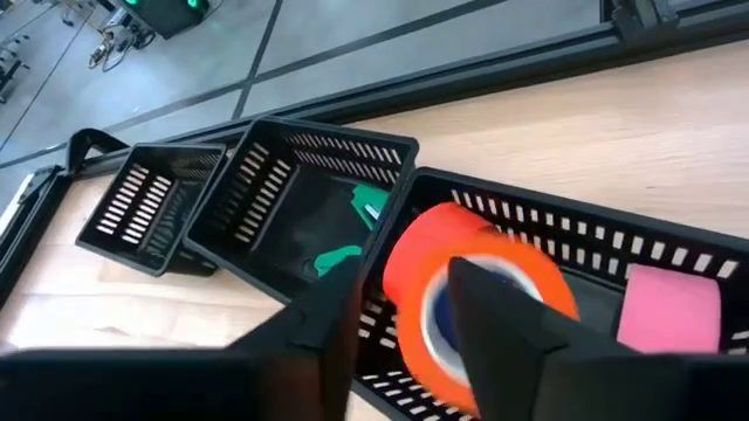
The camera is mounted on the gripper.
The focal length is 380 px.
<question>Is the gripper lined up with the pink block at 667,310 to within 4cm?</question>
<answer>no</answer>
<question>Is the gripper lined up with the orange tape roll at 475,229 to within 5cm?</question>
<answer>yes</answer>
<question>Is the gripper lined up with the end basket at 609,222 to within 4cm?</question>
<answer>no</answer>
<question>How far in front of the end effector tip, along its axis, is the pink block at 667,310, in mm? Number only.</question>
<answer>6</answer>
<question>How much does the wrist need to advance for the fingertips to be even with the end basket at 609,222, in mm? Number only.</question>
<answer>44</answer>
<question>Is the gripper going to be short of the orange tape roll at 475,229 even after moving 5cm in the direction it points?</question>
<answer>yes</answer>
